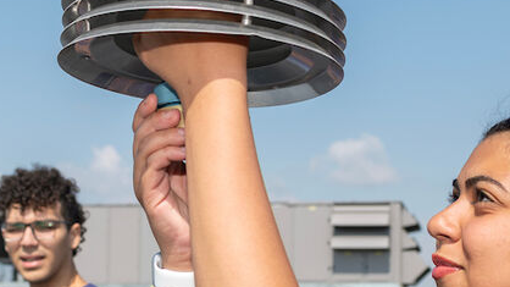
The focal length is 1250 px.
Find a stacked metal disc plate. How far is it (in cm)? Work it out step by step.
Position in the image: (205, 6)
Edge pixels: (62, 12), (344, 37)
Span in pixels = sqrt((344 - 62)**2 + (37 - 12)**2) = 283 px
True span ~ 28.6 cm
Distance from the camera = focal length * true span / span in pixels = 1250 * 28.6 / 283 = 126.3 cm
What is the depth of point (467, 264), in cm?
142.1
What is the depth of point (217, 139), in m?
1.201
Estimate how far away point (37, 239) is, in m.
3.112
